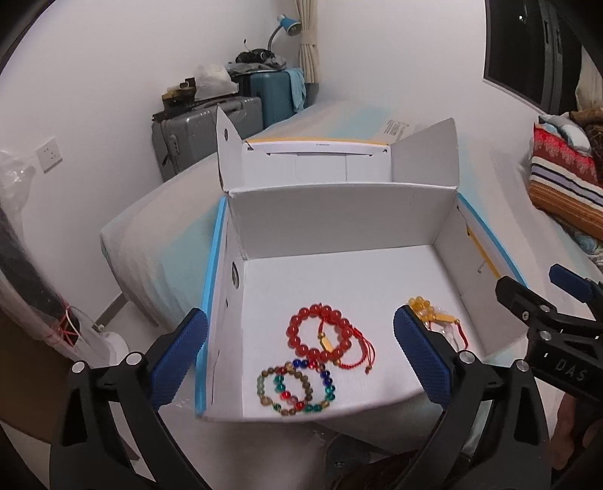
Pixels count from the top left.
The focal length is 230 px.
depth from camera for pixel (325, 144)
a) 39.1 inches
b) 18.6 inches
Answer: b
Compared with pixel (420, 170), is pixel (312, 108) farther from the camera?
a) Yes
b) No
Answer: a
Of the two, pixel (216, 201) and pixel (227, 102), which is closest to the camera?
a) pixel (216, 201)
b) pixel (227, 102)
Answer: a
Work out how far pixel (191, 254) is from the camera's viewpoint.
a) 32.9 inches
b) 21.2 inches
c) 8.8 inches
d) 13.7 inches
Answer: d
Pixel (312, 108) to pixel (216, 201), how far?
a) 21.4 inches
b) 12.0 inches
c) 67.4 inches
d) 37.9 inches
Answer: d
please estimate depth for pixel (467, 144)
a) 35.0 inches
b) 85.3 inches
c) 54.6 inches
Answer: a
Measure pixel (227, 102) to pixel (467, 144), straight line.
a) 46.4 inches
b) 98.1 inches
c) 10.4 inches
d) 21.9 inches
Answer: a
